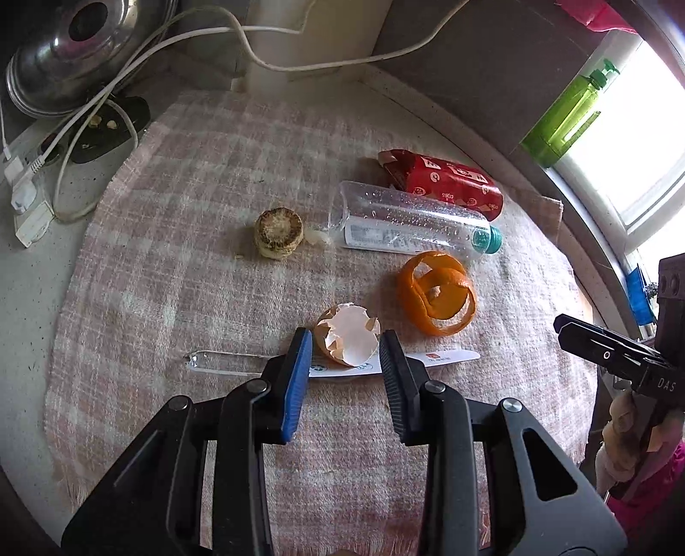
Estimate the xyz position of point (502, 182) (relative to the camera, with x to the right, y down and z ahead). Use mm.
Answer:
(298, -164, 410)

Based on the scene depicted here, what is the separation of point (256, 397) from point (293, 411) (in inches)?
0.49

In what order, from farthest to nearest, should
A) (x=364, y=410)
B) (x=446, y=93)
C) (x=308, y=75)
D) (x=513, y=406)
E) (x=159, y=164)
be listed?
(x=446, y=93) → (x=308, y=75) → (x=159, y=164) → (x=364, y=410) → (x=513, y=406)

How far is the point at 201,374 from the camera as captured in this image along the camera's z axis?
0.476ft

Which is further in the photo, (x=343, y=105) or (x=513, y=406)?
(x=343, y=105)

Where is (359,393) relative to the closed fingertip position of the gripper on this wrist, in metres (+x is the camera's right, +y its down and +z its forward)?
(0.011, 0.053, 0.043)

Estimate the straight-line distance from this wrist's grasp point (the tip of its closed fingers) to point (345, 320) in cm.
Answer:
3.9

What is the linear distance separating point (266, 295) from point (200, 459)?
13.9 cm

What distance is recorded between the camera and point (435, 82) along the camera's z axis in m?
0.37

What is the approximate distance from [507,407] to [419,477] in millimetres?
142

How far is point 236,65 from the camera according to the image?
24.3 centimetres

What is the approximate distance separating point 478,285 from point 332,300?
0.539 ft

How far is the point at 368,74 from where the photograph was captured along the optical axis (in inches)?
16.66

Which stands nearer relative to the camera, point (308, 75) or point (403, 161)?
point (403, 161)

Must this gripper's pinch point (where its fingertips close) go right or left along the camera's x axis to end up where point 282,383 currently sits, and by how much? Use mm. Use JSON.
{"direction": "left", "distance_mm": 20}

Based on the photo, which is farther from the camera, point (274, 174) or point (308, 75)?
point (308, 75)

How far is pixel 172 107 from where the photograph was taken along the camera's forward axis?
0.23 meters

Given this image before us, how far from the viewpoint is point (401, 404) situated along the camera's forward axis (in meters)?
0.07

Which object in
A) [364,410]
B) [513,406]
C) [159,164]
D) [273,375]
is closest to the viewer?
[513,406]

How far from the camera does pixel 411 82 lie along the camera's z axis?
15.74 inches

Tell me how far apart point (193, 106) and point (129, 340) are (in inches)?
11.07

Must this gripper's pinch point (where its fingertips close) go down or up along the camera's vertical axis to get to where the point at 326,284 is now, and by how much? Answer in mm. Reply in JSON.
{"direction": "up", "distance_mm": 23}

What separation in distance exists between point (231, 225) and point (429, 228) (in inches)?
6.66

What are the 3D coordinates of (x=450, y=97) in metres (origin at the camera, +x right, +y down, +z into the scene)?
(0.196, -0.316, 0.378)

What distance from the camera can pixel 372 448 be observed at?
0.508ft

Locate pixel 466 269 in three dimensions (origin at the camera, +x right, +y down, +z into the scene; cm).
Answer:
(13.3, -0.1, 26.5)

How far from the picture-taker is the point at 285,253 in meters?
0.19
